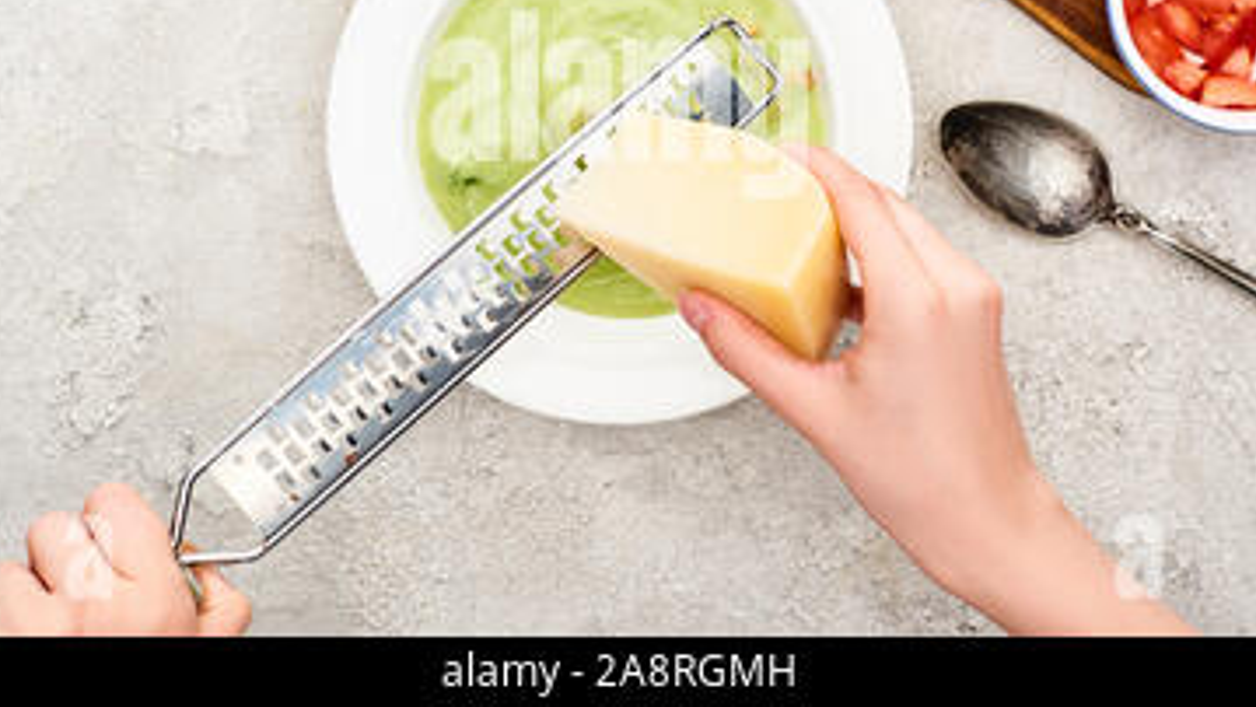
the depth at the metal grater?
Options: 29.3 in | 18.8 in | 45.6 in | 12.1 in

29.3 in

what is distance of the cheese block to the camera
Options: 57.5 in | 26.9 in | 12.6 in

26.9 in

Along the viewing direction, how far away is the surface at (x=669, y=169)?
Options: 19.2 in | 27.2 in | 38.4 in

27.2 in

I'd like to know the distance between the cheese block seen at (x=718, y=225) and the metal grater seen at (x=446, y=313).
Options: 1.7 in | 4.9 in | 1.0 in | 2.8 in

4.9 in

